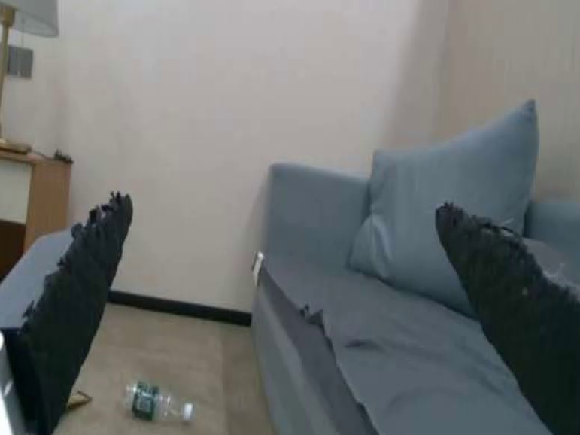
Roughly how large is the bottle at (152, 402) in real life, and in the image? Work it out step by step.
True span ≈ 17.2 cm
Edges: (126, 395), (192, 414)
Span in the image = sqrt((192 - 126)^2 + (414 - 395)^2) = 69 px
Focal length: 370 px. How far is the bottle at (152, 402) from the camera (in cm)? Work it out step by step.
Depth = focal length * true span / span in the image = 370 * 17.2 / 69 = 92.2 cm
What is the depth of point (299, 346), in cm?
75.2
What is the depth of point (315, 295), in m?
0.90
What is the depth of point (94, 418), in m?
0.90
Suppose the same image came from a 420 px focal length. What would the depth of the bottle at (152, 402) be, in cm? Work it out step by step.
Depth = focal length * true span / span in the image = 420 * 17.2 / 69 = 104.7 cm
